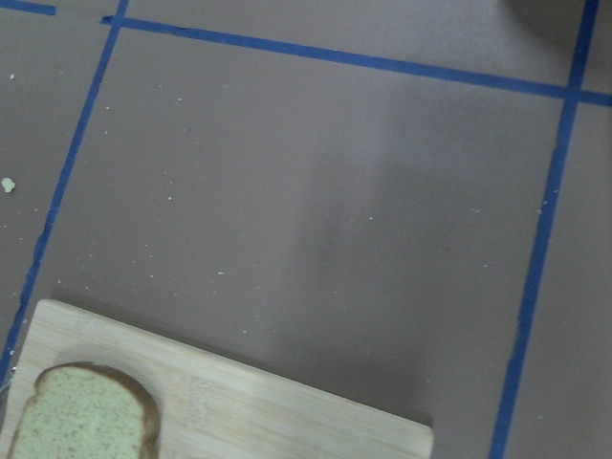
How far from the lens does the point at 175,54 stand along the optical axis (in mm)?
404

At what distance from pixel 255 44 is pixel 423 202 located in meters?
0.202

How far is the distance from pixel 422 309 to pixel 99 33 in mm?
388

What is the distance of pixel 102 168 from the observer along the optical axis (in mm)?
401

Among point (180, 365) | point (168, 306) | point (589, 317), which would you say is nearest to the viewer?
point (589, 317)

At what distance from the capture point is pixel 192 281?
36.9cm

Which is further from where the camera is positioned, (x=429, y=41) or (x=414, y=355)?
(x=429, y=41)

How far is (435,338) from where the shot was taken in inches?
12.86

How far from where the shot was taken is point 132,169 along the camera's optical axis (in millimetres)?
396

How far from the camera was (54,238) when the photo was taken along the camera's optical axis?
400 millimetres

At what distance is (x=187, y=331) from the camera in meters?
0.363

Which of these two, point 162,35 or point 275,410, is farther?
point 162,35

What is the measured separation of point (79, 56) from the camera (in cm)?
42.4

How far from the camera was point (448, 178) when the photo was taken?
34.2 cm

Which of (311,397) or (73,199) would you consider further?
(73,199)

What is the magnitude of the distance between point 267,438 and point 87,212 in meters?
0.249

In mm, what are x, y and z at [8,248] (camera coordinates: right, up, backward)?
(-276, -19, -407)

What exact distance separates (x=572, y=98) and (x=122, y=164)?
374 mm

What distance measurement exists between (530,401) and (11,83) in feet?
1.754

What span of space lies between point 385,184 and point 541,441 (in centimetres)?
21.3

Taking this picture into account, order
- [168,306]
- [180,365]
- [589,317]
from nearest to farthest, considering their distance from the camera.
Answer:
[589,317], [180,365], [168,306]

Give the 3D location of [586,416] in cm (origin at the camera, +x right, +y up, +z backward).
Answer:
(19.1, -12.9, -30.1)

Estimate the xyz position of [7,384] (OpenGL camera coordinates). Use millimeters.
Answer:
(-261, -136, -382)
